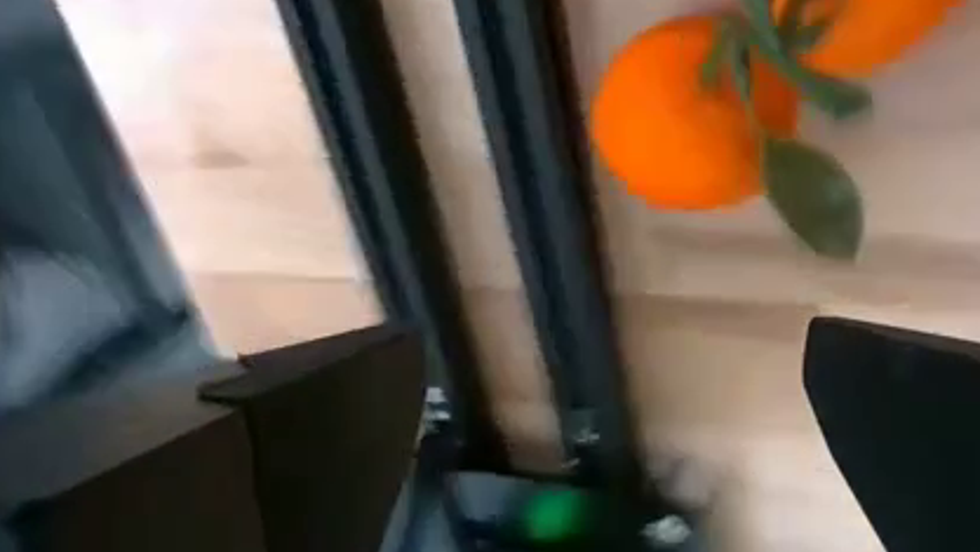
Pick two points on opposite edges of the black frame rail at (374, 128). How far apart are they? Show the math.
Physical size ≈ 2.7 cm
Opposite edges: (328, 143), (410, 117)
Size in the image = √((410 - 328)² + (143 - 117)²) = 86 px
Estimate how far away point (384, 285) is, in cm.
25.0
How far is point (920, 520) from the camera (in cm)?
8.3
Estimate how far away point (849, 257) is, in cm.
19.4
